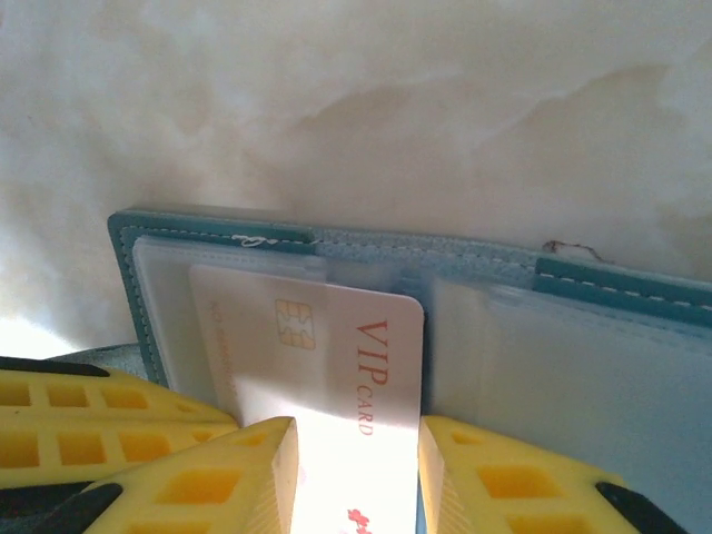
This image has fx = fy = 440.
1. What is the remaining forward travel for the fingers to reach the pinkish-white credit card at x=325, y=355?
The along-axis distance from the fingertips to the pinkish-white credit card at x=325, y=355 works out to 0.9 cm.
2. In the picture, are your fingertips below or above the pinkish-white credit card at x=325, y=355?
The fingertips appear below the pinkish-white credit card at x=325, y=355 in the picture.
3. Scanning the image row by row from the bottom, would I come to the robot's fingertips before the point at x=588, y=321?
Yes.
